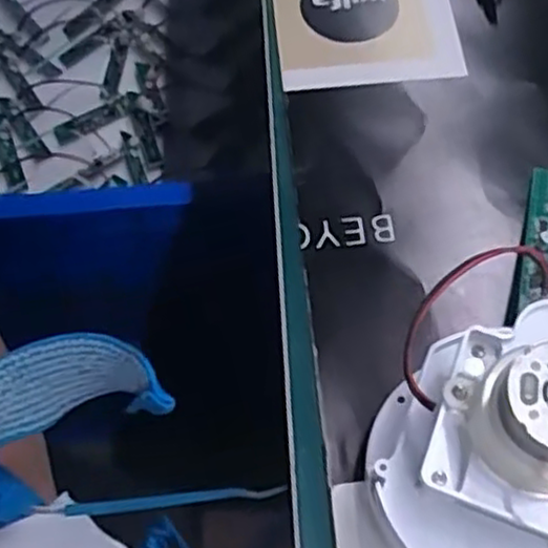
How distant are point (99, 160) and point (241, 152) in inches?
5.15

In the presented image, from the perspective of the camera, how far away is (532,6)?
1.051 ft

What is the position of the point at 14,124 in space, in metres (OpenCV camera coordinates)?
(-0.242, -0.140, 0.712)

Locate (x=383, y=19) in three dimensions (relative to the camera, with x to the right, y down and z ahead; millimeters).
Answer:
(48, -110, 318)

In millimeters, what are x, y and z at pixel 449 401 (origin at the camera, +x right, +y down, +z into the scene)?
(42, 30, 177)

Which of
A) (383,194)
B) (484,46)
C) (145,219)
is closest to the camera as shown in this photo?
(383,194)

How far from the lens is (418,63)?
29.8 centimetres

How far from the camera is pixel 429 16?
312mm

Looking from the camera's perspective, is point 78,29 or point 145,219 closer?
point 145,219

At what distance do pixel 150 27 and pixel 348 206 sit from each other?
544mm

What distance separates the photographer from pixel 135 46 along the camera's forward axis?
746 millimetres

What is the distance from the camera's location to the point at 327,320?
256mm

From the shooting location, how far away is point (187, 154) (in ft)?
2.242

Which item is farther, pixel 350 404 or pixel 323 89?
pixel 323 89

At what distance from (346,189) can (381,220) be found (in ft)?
0.059

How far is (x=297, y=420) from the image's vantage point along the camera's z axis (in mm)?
241

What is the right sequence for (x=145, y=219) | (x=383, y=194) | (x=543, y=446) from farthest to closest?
1. (x=145, y=219)
2. (x=383, y=194)
3. (x=543, y=446)

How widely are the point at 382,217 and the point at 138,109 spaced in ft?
1.573

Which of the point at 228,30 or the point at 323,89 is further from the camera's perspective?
the point at 228,30

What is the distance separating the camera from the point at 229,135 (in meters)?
0.680

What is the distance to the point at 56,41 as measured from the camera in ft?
2.483

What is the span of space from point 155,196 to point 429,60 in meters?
0.237

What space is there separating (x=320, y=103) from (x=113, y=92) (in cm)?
46.6
